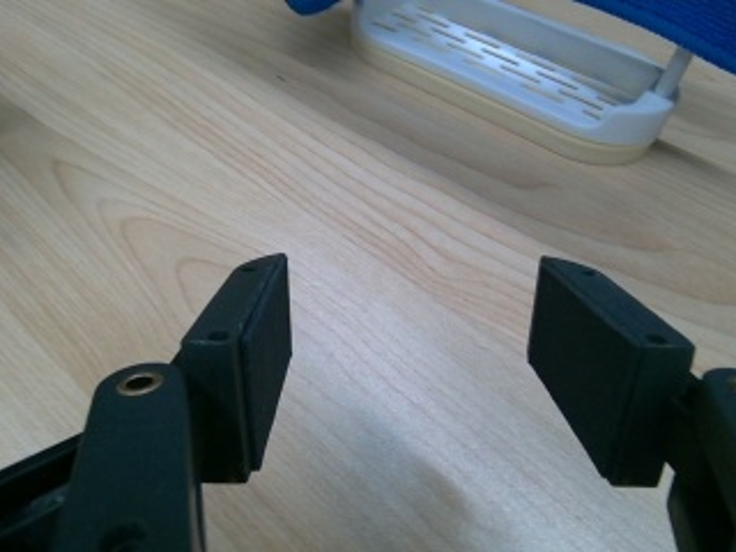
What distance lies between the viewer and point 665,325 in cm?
7.5

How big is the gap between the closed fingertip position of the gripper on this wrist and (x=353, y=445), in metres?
0.044

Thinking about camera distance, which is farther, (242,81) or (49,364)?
(242,81)

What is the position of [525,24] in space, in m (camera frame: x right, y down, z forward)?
(0.082, -0.132, 0.259)

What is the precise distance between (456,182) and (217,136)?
4.03 inches

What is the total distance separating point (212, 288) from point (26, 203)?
3.15 inches

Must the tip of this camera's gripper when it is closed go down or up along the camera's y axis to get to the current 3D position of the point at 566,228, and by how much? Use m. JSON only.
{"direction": "up", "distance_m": 0.025}

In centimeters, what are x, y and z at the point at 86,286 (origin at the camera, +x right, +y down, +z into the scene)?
(-8.8, 0.3, 15.6)

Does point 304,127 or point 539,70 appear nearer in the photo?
point 304,127

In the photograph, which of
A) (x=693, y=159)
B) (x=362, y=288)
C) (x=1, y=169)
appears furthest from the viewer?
(x=693, y=159)

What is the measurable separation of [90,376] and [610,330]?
130 mm

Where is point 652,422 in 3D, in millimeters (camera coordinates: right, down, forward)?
(42, 22, 73)

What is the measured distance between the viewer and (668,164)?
0.743ft

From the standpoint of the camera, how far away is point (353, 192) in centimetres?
19.6

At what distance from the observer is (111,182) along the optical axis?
0.188 meters

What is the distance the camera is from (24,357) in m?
0.139

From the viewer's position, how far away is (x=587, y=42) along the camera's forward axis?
0.801 ft

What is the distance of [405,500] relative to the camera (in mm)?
123

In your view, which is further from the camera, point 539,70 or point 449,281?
point 539,70

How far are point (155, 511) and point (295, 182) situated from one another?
16.0cm

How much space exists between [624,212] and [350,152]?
115mm

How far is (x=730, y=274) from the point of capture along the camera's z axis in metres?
0.185

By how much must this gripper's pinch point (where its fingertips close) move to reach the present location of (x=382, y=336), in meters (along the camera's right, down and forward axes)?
(-0.005, 0.012, 0.041)

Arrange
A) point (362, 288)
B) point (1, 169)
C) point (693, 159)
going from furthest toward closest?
point (693, 159) → point (1, 169) → point (362, 288)

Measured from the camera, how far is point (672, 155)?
0.762 feet

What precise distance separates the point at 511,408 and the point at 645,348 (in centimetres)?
7.7

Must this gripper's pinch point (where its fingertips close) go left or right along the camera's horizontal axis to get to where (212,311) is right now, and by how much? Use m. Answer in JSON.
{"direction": "left", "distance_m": 0.033}
